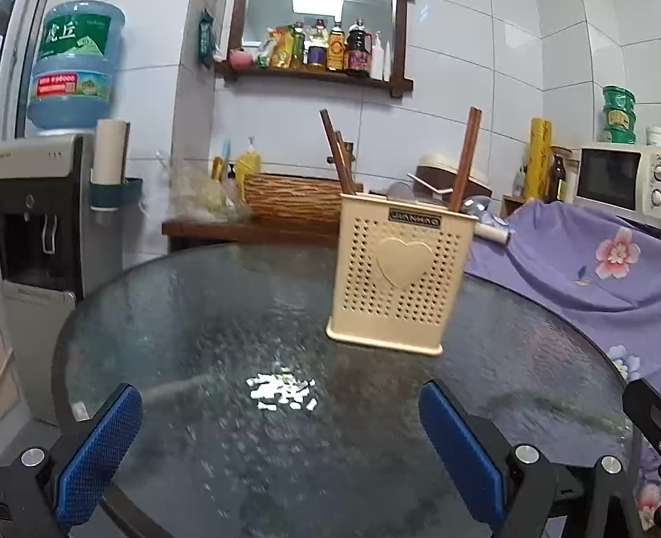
Are the camera and the cream perforated utensil holder @ [399, 274] separated by more than 100mm? Write 1 for yes and 0 for no.

1

Does the woven basin @ [294, 195] or the spot at pixel [351, 6] sit farther from the camera?

the spot at pixel [351, 6]

